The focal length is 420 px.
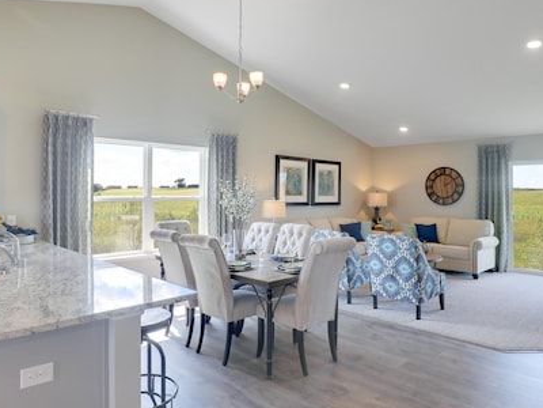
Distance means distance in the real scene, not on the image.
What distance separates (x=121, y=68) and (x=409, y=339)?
442cm

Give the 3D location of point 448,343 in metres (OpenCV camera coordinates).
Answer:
(1.66, 1.30, 4.01)

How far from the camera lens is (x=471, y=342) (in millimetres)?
4021

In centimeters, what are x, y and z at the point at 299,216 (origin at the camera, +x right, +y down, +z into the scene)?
(49, 22, 744)

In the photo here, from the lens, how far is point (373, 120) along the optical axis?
24.9ft

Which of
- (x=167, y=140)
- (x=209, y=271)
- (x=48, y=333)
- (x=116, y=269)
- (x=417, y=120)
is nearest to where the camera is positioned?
(x=48, y=333)

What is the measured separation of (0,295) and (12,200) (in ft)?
8.80

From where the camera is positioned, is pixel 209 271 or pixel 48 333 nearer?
pixel 48 333

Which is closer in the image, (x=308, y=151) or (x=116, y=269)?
(x=116, y=269)

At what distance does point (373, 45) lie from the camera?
5135 mm

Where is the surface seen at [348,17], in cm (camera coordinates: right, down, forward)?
(86, -211, 464)

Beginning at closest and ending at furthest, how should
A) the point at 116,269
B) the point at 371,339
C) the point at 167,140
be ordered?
the point at 116,269 → the point at 371,339 → the point at 167,140

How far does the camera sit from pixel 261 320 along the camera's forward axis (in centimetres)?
369

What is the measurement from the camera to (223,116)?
241 inches

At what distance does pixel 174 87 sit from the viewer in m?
5.54

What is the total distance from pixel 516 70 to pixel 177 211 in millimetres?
4683

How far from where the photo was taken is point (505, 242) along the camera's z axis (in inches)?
291

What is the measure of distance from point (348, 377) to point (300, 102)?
5.09 m

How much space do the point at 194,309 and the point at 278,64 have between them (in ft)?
12.3

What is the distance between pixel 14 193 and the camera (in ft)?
14.1

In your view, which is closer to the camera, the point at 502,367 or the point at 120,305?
the point at 120,305

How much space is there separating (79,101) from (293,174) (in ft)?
12.1

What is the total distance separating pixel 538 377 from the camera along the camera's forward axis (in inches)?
130
